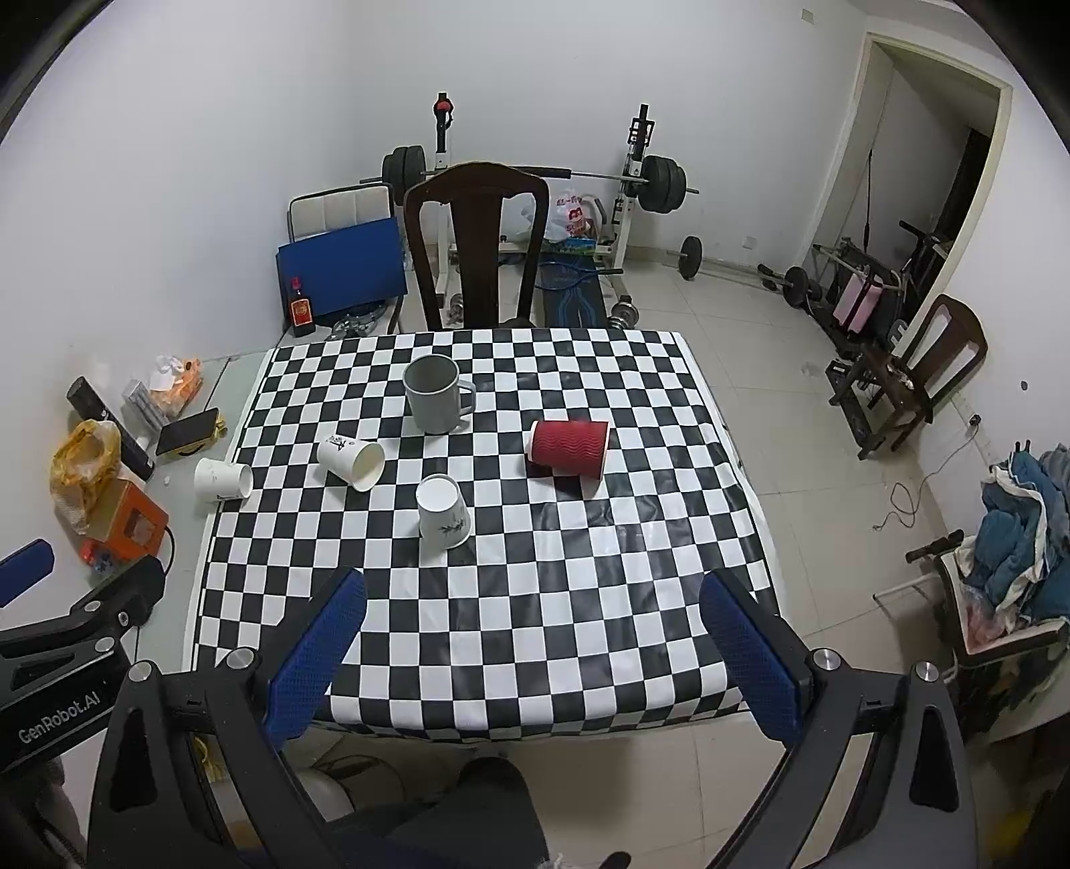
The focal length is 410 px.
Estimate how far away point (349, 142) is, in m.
1.498
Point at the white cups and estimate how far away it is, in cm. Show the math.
Position in the image: (442, 515)
Edge pixels: (419, 517), (468, 511)
Span in the image = sqrt((468 - 419)**2 + (517 - 511)**2) = 49 px
Real span ~ 6.0 cm
Distance = focal length * real span / span in the image = 410 * 6.0 / 49 = 50.2 cm
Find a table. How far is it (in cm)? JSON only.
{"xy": [602, 636], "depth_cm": 46.7}
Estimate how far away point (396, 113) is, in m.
1.502
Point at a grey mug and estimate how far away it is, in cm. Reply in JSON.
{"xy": [435, 395], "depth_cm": 56.0}
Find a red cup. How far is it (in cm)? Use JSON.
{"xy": [569, 452], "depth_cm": 55.5}
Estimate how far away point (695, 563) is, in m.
0.526
